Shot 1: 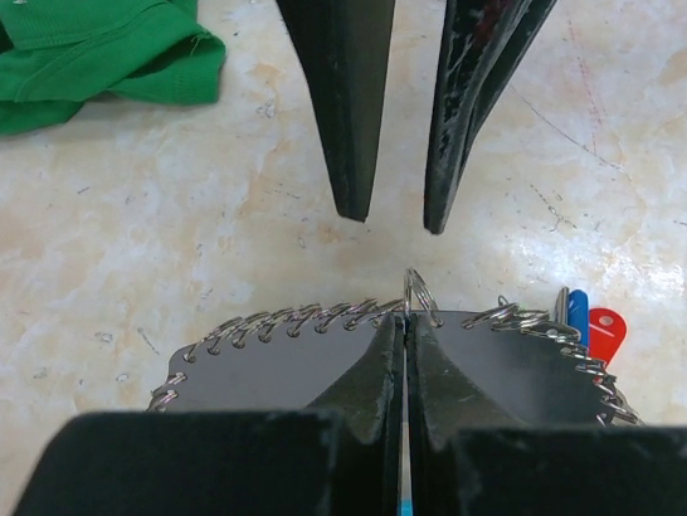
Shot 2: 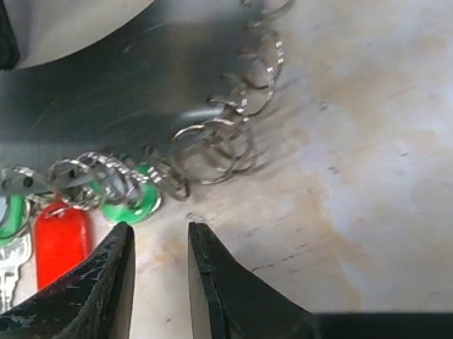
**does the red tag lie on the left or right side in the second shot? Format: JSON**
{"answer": "left"}

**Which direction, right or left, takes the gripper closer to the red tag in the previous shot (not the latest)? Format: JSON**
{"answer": "right"}

